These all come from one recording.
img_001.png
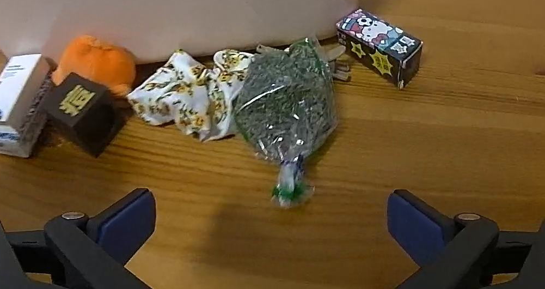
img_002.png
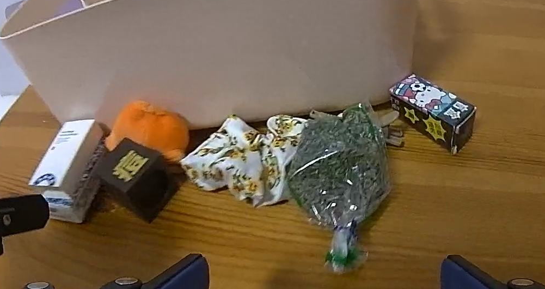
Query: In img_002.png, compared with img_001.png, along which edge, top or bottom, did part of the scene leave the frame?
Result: Bottom.
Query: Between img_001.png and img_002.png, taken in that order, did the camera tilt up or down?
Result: Up.
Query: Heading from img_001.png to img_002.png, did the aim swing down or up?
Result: Up.
